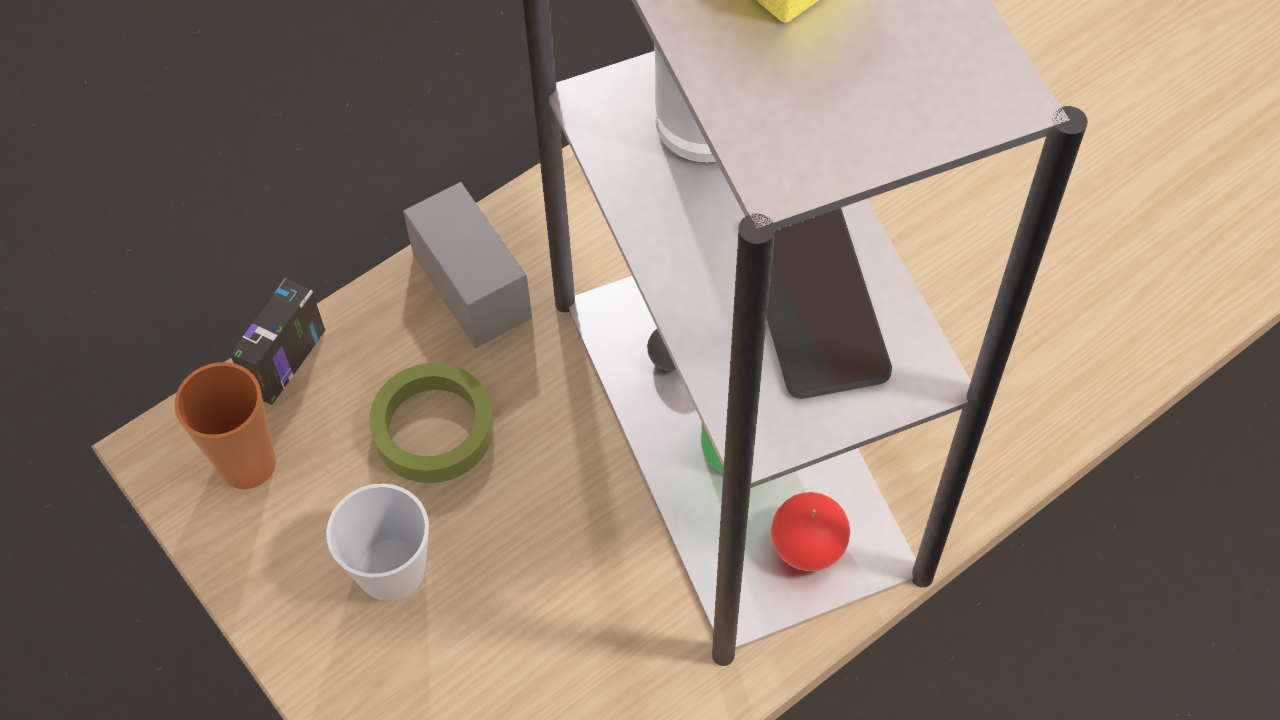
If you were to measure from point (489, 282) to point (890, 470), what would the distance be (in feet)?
1.218

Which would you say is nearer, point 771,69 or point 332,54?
point 771,69

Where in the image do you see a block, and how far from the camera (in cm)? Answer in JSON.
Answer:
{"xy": [468, 264], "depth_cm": 148.4}

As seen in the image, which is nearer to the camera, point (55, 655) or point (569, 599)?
point (569, 599)

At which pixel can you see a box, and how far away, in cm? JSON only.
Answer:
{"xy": [280, 338], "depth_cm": 146.0}

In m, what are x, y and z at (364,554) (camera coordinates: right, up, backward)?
(-0.224, -0.158, -1.425)

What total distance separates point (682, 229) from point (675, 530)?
0.310 meters

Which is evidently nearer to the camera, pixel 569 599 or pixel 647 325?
pixel 569 599

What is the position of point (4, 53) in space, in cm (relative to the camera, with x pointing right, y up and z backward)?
(-90.6, 43.7, -249.4)

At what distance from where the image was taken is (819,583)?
1.403 m

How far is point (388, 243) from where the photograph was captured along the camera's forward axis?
2.323 meters

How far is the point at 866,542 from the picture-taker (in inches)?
55.90

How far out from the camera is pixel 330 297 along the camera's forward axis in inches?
61.14

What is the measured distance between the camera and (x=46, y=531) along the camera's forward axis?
2.121m

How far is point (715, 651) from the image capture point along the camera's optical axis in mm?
1358

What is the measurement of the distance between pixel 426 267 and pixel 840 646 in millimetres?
491

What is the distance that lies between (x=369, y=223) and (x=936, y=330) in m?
1.302

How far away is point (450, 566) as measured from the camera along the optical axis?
1.423 meters

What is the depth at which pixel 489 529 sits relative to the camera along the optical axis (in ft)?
4.720
